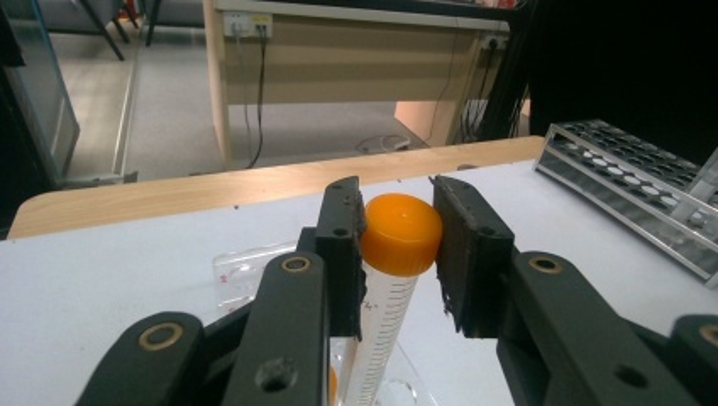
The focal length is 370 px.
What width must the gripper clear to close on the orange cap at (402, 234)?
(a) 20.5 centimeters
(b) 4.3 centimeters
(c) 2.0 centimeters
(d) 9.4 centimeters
c
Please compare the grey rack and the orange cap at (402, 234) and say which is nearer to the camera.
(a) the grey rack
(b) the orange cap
b
